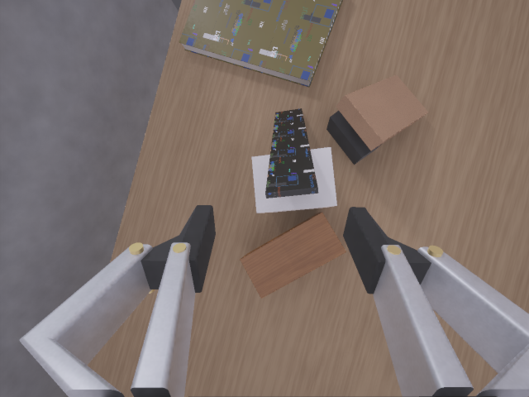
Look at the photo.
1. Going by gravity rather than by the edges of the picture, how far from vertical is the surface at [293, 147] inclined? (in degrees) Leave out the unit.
37
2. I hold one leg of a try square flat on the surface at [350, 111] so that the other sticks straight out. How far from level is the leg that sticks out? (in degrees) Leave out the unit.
37
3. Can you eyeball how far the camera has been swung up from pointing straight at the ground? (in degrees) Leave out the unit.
9
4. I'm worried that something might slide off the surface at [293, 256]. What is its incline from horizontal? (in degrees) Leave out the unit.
0
